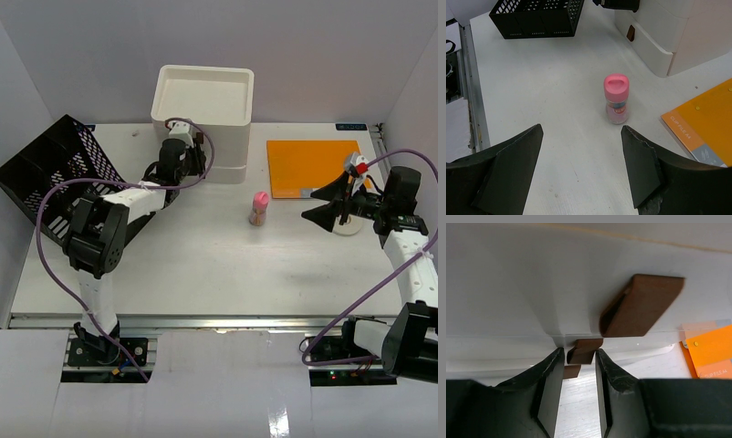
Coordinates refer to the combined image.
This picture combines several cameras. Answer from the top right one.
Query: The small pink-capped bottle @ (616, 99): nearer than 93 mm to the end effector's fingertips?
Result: no
